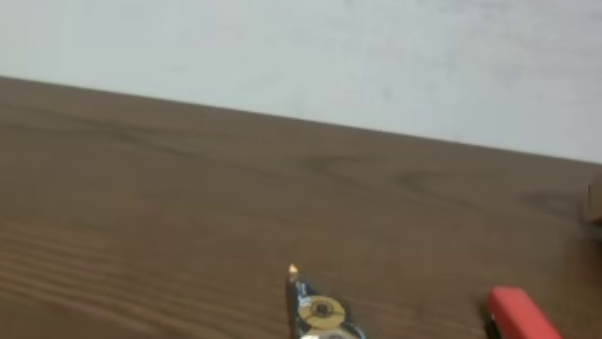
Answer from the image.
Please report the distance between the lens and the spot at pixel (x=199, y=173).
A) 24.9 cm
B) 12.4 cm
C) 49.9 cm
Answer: C
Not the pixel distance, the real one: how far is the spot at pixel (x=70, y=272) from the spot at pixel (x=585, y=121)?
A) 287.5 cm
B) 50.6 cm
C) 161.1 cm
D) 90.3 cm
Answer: B
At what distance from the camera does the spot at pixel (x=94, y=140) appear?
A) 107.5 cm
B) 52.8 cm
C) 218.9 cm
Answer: B
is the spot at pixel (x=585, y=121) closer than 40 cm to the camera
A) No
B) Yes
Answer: A
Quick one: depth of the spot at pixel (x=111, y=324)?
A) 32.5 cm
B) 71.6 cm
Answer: A
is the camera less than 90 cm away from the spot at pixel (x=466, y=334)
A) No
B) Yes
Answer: B
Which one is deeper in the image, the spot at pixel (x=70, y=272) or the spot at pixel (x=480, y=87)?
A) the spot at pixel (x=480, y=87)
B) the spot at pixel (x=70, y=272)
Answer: A
